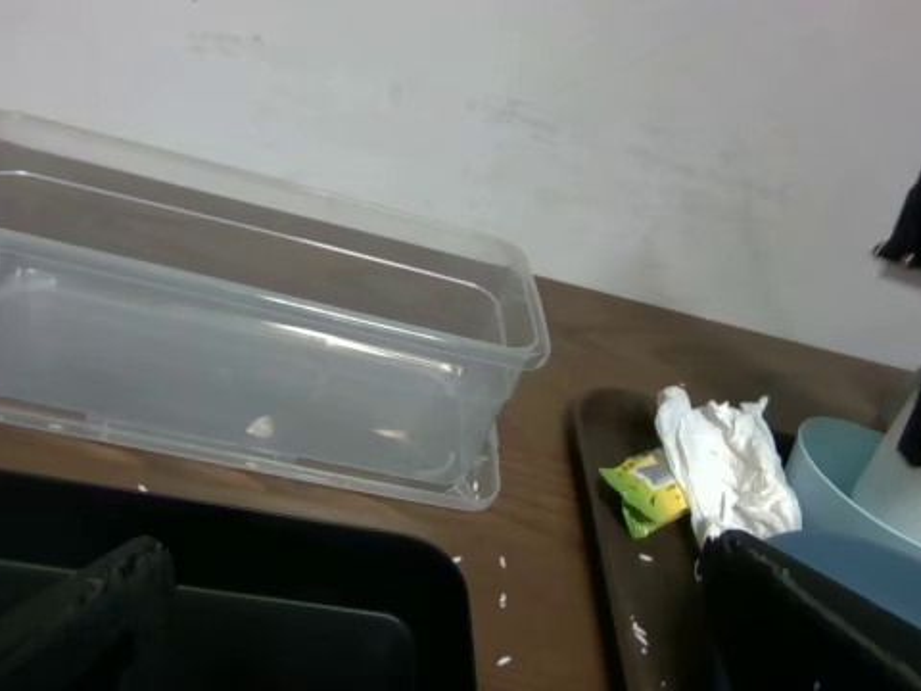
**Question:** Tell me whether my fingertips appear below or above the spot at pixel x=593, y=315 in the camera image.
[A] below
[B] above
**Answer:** [A] below

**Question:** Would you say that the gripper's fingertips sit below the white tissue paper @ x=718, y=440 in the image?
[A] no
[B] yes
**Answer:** [B] yes

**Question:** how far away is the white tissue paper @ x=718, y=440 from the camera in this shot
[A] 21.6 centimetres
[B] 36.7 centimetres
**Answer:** [B] 36.7 centimetres

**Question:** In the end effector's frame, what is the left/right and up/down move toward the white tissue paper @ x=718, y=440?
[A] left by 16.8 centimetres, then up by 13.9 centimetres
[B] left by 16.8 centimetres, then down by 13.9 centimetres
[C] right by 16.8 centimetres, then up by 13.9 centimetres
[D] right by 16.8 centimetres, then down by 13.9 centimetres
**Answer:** [D] right by 16.8 centimetres, then down by 13.9 centimetres

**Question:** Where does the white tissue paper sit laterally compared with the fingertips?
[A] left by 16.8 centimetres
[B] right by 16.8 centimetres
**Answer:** [B] right by 16.8 centimetres

